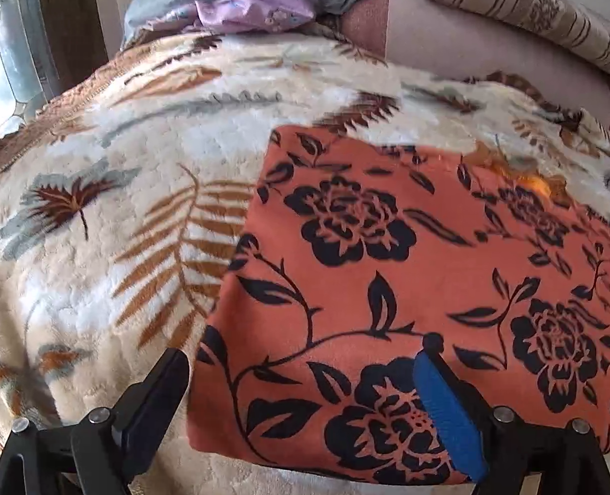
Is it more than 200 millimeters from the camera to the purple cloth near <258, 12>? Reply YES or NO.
YES.
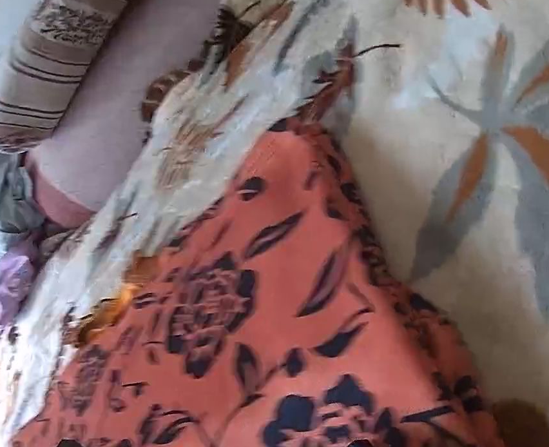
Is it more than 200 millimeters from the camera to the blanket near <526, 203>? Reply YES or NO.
NO.
